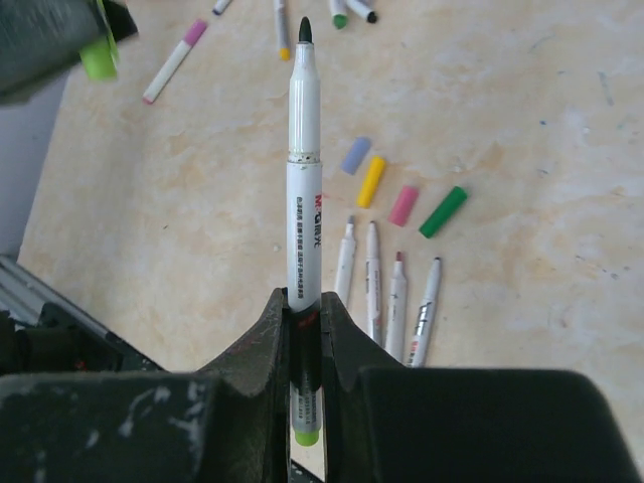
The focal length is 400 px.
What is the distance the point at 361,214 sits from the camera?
0.326 m

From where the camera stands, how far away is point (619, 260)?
9.21 inches

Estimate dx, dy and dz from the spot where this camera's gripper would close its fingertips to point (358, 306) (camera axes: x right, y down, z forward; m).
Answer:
(0.033, 0.029, 0.168)

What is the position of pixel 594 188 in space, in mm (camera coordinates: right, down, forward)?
(171, -35, 245)

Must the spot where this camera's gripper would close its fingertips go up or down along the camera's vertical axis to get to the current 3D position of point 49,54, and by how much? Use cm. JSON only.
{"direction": "up", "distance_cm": 9.3}

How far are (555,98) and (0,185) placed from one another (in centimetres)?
79.7

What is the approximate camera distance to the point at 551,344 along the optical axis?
9.68 inches

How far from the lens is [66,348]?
0.481m

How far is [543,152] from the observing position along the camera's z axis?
0.263 metres

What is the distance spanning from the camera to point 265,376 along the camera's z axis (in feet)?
0.242

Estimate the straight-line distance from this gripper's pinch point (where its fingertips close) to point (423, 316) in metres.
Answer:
0.156

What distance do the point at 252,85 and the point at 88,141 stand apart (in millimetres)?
315

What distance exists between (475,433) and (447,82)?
31.8cm

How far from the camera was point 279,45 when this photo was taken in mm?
389

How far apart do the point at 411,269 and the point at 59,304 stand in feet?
1.655

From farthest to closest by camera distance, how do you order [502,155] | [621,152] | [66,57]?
1. [502,155]
2. [621,152]
3. [66,57]

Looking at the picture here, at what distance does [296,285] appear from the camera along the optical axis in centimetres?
11.6

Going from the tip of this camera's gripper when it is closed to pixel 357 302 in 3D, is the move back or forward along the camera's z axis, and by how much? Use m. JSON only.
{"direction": "forward", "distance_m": 0.169}

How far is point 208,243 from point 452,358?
266 millimetres

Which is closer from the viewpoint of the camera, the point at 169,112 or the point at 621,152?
the point at 621,152

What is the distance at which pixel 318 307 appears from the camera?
121 mm

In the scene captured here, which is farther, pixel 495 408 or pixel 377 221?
pixel 377 221

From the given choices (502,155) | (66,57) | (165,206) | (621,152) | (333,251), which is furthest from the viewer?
(165,206)

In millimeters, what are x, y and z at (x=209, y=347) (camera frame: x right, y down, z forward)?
(-112, 103, 395)

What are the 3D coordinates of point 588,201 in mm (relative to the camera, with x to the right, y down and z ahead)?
(168, -27, 246)

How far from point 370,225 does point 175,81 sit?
33.3 cm
